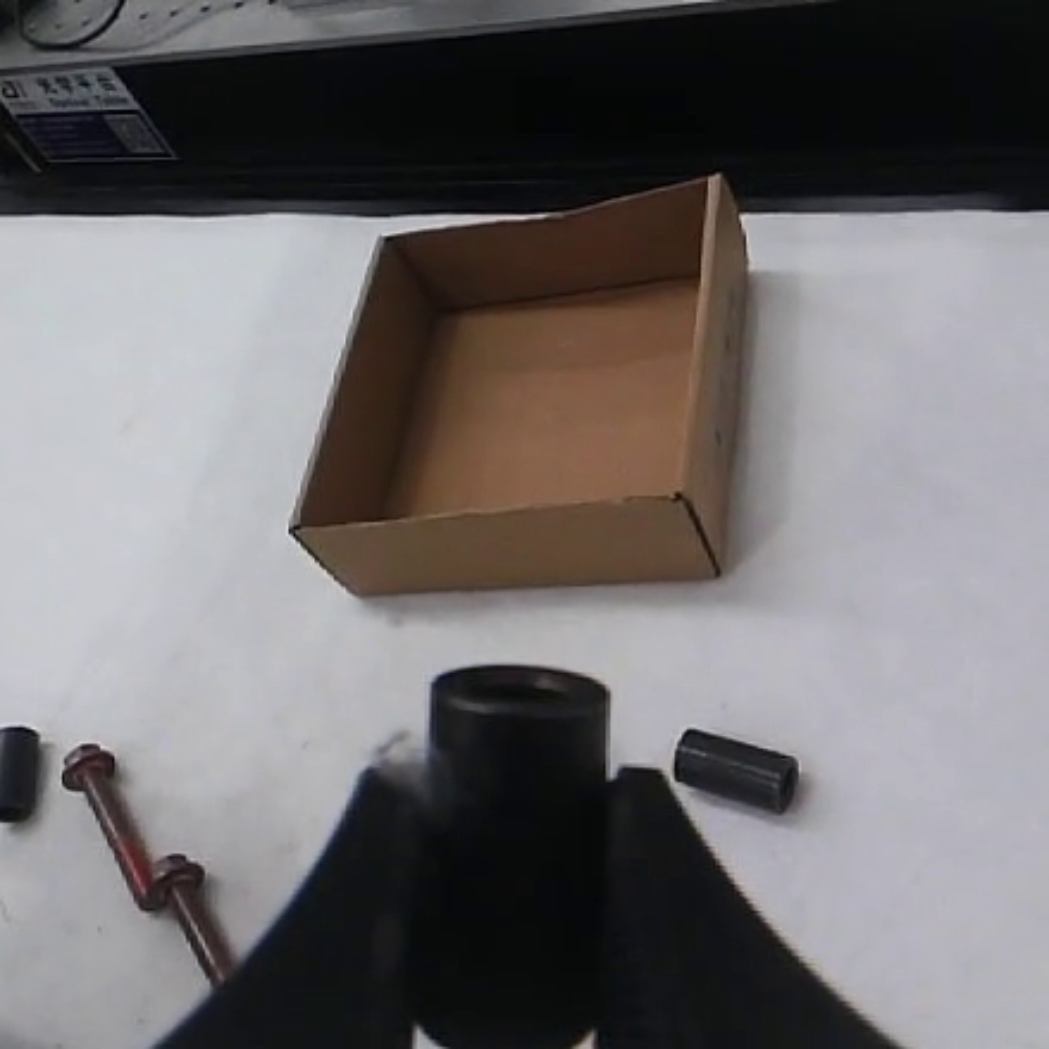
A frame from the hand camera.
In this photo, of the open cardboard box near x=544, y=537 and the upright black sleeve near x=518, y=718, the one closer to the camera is the upright black sleeve.
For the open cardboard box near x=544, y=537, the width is 6.2 inches.
